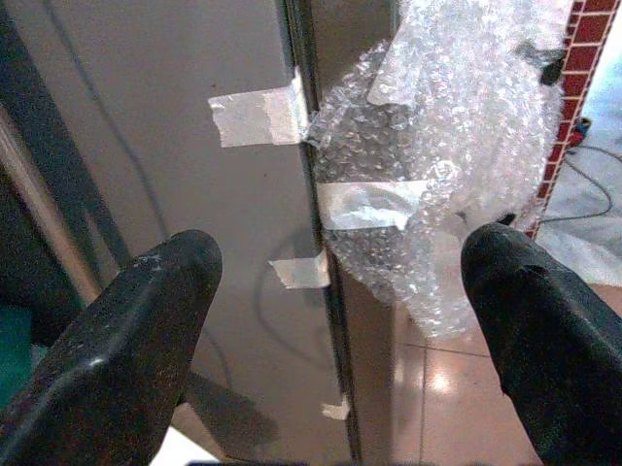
nearest to cam (pixel <164, 394>|pixel <443, 297>) ... pixel <164, 394>
range to pixel <153, 45> ... 26.0 cm
pixel <358, 37> camera distance ... 22.3 cm
camera proximity pixel <296, 35> vs pixel <148, 307> ... pixel <148, 307>
pixel <161, 405> z-depth ... 7.1 cm
